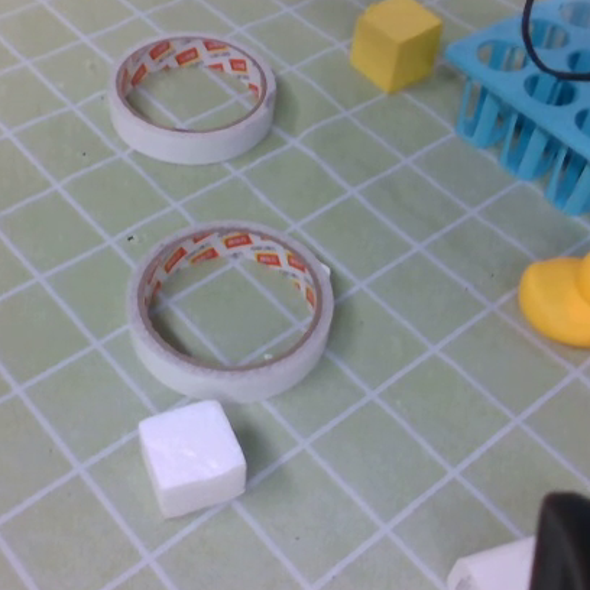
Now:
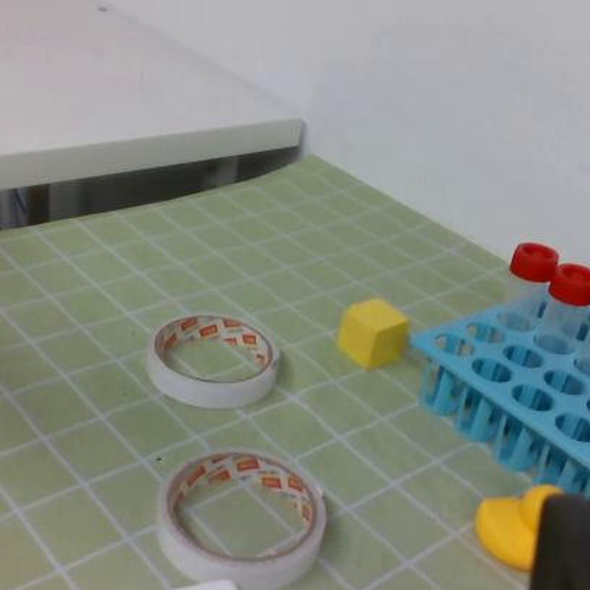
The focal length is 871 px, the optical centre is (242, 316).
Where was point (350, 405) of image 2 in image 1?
[366, 145]
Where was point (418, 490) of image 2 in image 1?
[449, 253]
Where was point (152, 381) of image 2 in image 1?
[118, 132]
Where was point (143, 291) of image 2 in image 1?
[103, 5]
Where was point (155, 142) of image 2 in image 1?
out of view
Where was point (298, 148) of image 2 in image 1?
out of view
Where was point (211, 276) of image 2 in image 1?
out of view
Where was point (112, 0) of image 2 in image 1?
out of view
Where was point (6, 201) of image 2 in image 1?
out of view
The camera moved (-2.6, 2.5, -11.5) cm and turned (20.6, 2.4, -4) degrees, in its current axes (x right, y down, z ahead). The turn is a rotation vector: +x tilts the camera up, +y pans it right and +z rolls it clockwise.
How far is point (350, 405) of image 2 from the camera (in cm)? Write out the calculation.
Same point in image 1: (366, 145)
Lens distortion: small
Corrected for the turn = (366, 145) rotated by (-20.6, -2.4, 4) degrees = (329, 469)
Parallax in y = 469 - 405 = 64 px
Pixels from centre = 469 - 316 = 153 px
Depth = (focal length * move down - pixels from centre * move ahead) / parallax = (871 * 2.5 - 153 * (-11.5)) / 64 = (2177.5 - (-1759.5)) / 64 = 3937 / 64 = 61.5 cm
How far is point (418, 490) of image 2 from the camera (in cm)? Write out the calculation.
Same point in image 1: (449, 253)
Lens distortion: small
Corrected for the turn = (449, 253) rotated by (-20.6, -2.4, 4) degrees = (411, 586)
Parallax in y = 586 - 490 = 96 px
Pixels from centre = 586 - 316 = 270 px
Depth = (focal length * move down - pixels from centre * move ahead) / parallax = (871 * 2.5 - 270 * (-11.5)) / 96 = (2177.5 - (-3105)) / 96 = 5282.5 / 96 = 55.0 cm
